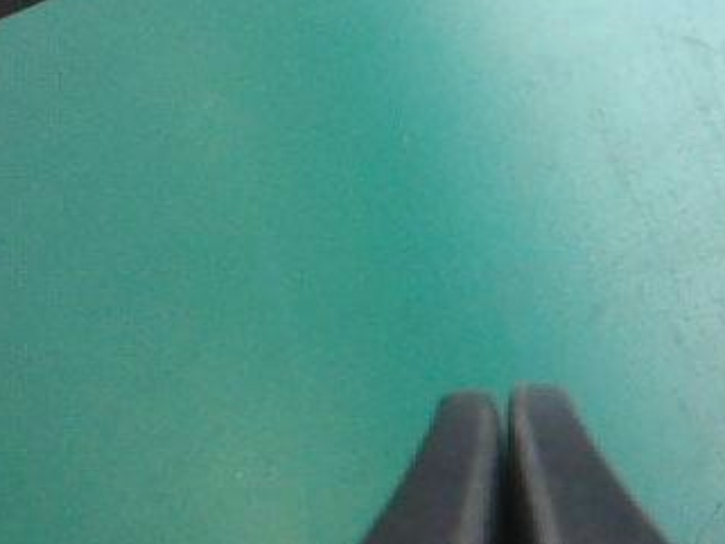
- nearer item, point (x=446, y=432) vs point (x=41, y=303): point (x=446, y=432)
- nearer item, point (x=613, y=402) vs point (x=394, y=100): point (x=613, y=402)
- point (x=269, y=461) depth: 441 mm
